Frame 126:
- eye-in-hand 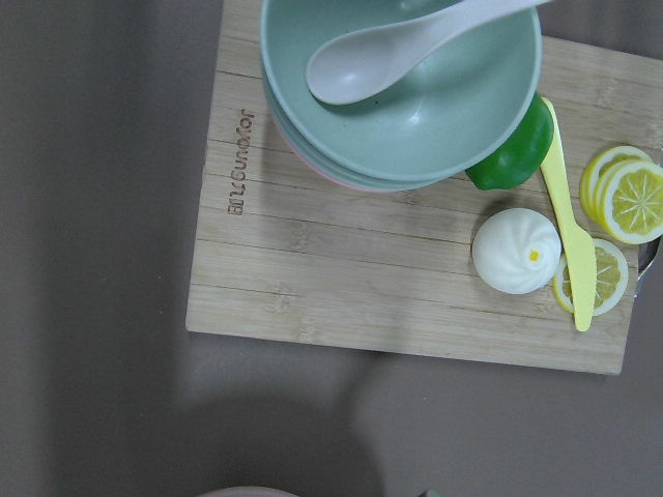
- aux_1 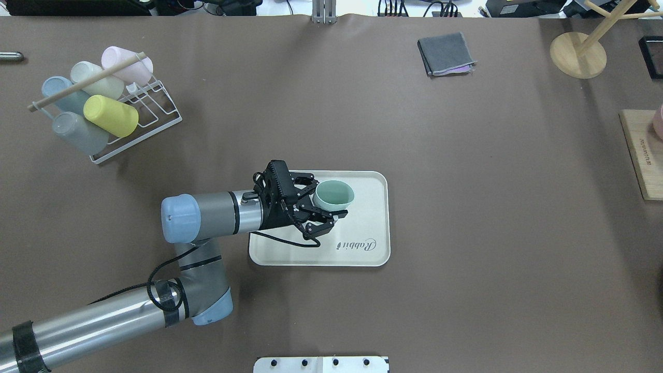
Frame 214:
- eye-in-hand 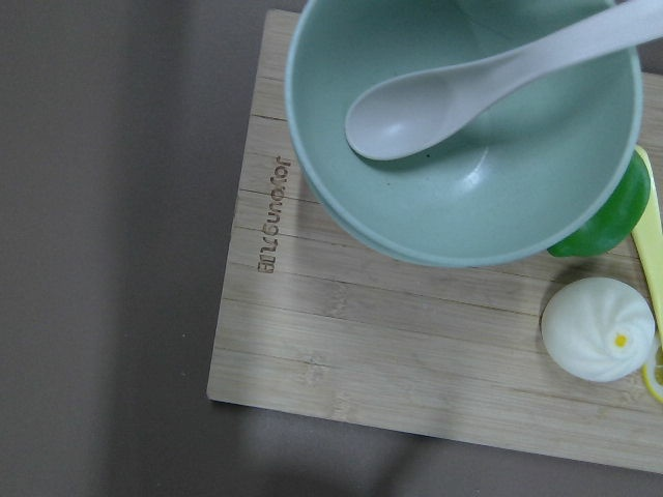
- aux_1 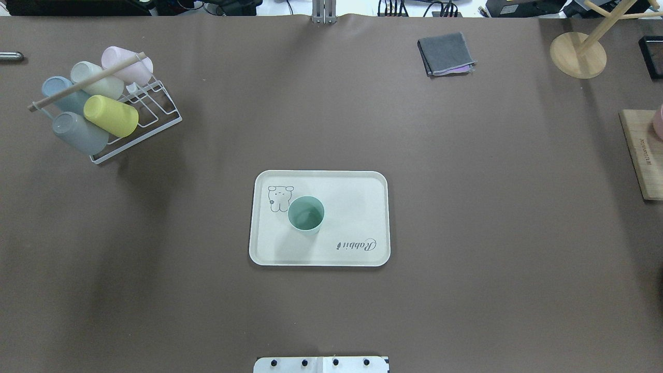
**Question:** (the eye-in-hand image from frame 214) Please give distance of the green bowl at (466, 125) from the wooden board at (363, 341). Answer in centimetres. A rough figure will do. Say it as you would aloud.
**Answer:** Fourteen centimetres.

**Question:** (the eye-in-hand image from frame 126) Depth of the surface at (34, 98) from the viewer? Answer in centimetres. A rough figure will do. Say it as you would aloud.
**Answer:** Thirty-two centimetres.

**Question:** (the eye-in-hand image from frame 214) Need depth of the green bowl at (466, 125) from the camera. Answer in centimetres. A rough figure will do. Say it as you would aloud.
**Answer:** Twenty-three centimetres.

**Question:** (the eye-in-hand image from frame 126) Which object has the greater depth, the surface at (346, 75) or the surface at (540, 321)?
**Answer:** The surface at (540, 321).

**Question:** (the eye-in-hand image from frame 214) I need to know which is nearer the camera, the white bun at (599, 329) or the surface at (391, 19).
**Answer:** The surface at (391, 19).

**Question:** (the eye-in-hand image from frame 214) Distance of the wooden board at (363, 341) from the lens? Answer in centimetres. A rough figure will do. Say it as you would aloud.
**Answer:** Twenty-nine centimetres.

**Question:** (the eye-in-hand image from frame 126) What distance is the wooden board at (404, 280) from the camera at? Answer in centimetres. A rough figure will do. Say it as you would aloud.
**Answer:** Thirty-four centimetres.

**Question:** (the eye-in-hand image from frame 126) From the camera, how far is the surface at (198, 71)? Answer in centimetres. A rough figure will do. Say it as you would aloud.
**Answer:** Thirty-three centimetres.

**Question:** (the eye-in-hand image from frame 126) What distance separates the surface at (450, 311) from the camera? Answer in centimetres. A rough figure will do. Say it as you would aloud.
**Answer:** Thirty-five centimetres.

